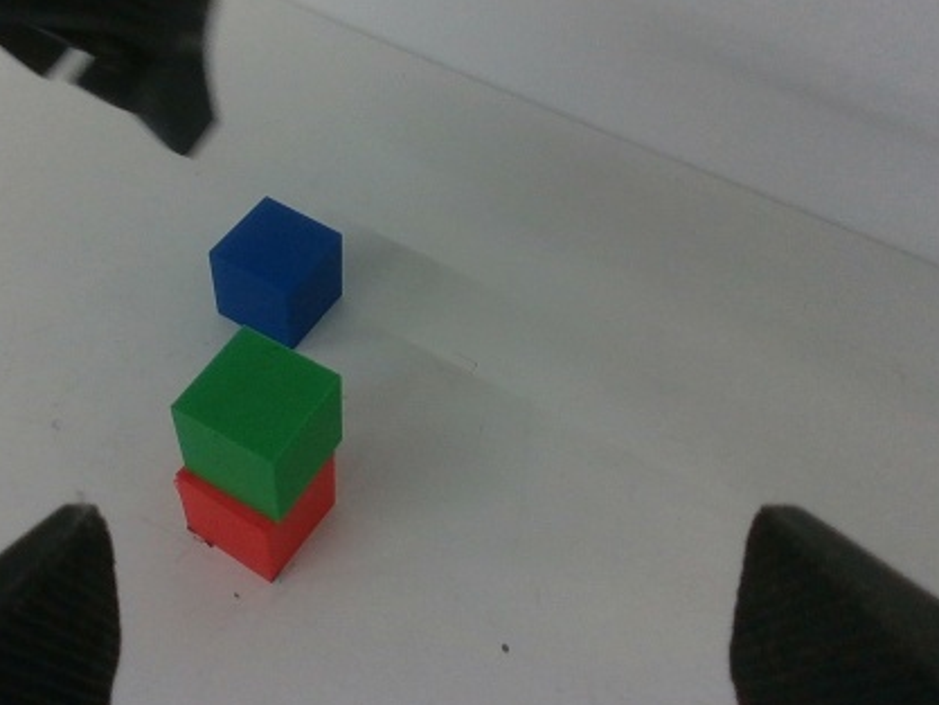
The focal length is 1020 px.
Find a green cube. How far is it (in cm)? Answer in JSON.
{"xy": [260, 406], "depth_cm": 40.5}
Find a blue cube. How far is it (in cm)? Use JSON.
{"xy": [278, 253], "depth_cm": 53.0}
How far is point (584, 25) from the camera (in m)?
0.618
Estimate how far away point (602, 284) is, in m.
0.594
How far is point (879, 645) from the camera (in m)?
0.089
